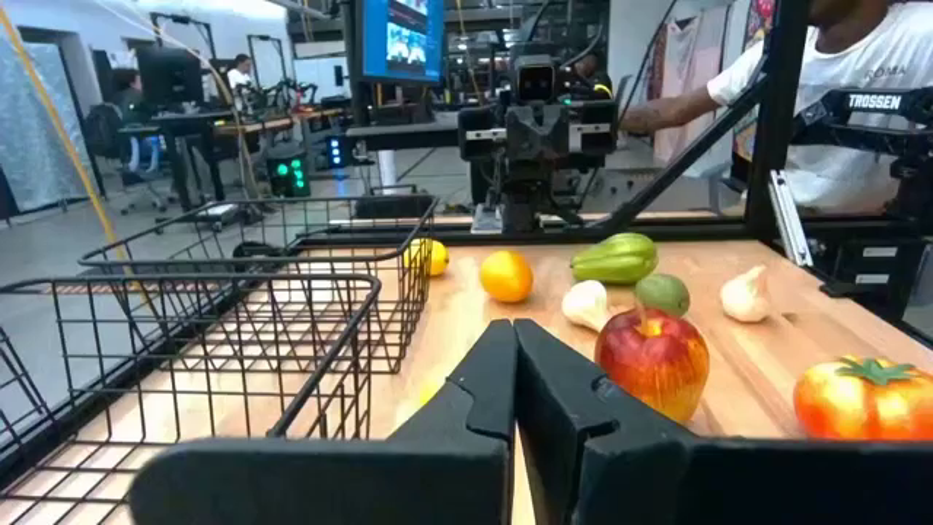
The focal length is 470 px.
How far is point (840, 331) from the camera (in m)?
0.464
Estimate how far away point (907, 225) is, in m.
0.730
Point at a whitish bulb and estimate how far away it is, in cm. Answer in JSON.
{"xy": [744, 296], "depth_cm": 48.4}
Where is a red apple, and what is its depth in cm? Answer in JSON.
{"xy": [652, 355], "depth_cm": 30.6}
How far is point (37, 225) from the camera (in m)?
4.043
